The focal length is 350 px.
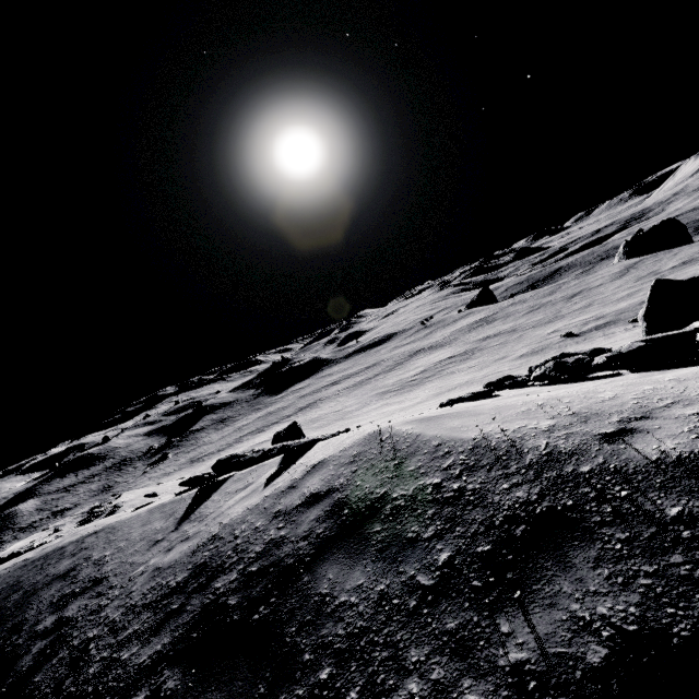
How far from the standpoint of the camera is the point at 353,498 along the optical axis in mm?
4766

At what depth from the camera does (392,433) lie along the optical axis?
583cm

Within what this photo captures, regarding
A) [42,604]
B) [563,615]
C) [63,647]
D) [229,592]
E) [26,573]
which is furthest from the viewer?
[26,573]

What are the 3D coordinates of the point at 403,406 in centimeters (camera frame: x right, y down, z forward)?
(541, 574, 3497)

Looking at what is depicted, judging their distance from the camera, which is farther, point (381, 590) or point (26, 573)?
point (26, 573)

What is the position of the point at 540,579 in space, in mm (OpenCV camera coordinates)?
(1407, 1697, 2580)

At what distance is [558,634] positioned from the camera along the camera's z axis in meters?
2.23

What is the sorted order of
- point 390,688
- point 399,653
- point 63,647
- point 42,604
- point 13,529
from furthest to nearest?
point 13,529 → point 42,604 → point 63,647 → point 399,653 → point 390,688

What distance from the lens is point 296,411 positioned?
73.3 metres

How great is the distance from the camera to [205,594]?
15.2ft

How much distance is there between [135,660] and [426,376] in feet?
159

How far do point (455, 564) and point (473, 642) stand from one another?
2.10 ft

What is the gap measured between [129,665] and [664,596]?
5510 millimetres

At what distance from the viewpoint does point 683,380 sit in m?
4.30

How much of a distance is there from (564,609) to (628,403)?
2.79 metres

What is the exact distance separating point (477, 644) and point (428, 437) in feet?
9.22

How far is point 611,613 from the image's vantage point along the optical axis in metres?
2.18

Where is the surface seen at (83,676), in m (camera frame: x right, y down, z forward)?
(-3.46, 4.26, 4.55)

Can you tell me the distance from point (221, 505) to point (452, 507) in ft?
22.0

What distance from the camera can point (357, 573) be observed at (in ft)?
11.7

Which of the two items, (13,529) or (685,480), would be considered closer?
(685,480)

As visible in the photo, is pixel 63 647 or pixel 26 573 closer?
pixel 63 647

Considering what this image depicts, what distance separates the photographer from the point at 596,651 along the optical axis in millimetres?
2061
